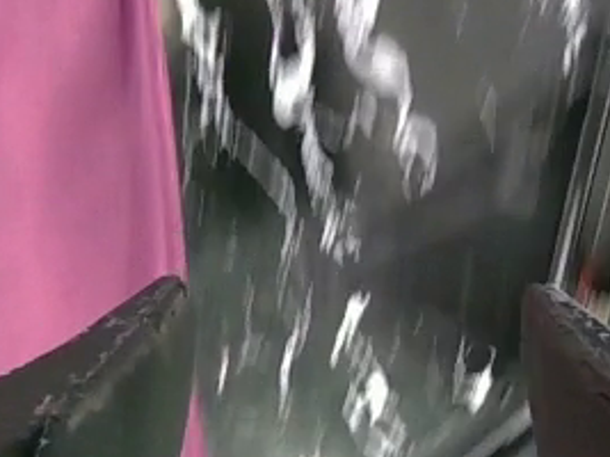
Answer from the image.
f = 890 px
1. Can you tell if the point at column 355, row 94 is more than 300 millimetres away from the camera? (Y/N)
Y
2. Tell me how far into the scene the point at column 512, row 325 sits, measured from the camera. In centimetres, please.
43.5 centimetres
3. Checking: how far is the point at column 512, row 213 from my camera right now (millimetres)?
423 millimetres
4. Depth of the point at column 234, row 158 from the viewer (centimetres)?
32.4 centimetres
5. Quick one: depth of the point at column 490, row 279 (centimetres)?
42.1 centimetres
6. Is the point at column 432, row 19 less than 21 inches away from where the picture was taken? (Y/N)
Y
